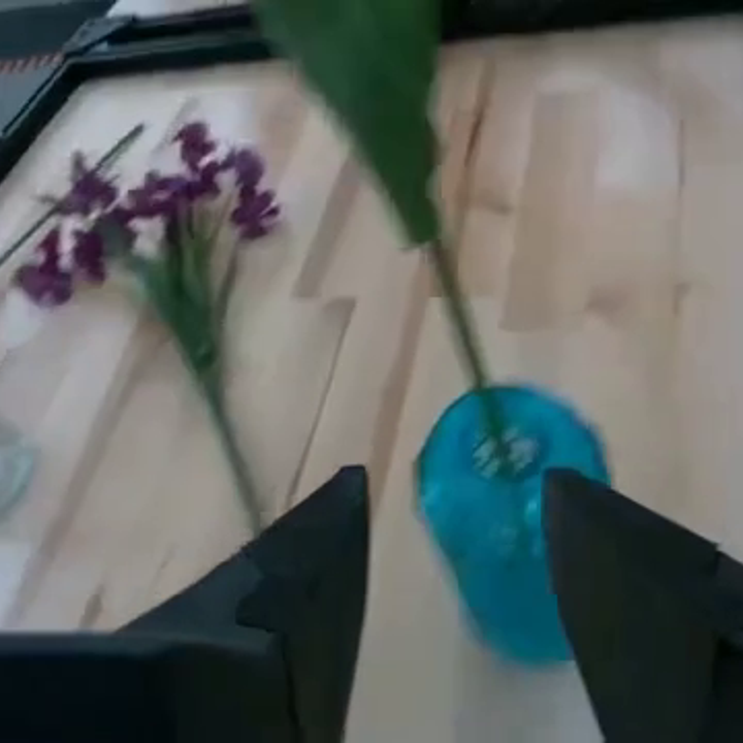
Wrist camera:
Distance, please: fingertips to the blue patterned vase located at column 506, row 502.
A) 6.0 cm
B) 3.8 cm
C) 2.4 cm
A) 6.0 cm
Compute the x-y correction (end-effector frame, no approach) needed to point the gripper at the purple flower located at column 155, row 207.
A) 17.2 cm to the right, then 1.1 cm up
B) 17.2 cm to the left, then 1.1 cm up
B) 17.2 cm to the left, then 1.1 cm up
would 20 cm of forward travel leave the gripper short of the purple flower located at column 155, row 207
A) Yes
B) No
A) Yes
